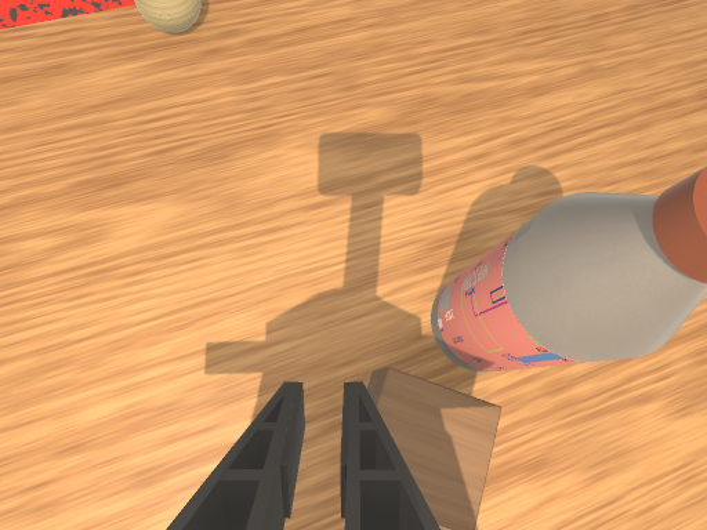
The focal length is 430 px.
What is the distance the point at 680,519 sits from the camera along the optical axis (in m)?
0.251

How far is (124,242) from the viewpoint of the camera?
264 mm

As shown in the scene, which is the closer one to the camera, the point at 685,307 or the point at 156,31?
the point at 685,307

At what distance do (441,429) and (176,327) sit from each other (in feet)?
0.524

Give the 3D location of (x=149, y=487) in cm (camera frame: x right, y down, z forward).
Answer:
(-10.8, 11.9, 22.9)

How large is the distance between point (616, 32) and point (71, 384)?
1.529ft

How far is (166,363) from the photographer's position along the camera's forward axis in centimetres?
24.7

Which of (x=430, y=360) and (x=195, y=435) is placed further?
(x=430, y=360)

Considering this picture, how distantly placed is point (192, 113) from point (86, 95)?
0.071 metres

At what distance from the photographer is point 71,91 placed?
288 millimetres

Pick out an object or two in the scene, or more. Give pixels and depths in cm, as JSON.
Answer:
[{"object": "bottle", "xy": [580, 282], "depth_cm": 13.6}, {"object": "block", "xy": [439, 440], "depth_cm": 19.5}]

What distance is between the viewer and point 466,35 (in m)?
0.335

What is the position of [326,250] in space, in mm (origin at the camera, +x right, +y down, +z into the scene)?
(-17, -9, 275)

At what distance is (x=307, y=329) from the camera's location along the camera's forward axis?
260 mm

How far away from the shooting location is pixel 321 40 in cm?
32.0

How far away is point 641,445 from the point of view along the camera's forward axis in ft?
0.854

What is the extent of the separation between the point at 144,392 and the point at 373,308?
14.0 centimetres

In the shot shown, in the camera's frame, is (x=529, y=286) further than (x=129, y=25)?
No
